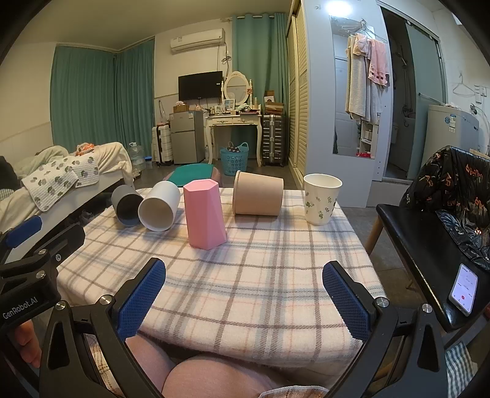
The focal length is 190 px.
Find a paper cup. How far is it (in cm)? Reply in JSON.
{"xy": [322, 188], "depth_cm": 29.6}
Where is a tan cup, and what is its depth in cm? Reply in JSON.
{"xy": [257, 195], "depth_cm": 33.4}
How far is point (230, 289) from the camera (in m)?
0.215
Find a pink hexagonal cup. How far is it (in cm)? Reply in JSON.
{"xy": [206, 232], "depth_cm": 27.6}
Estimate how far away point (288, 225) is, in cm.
34.2
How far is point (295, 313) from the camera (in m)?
0.181
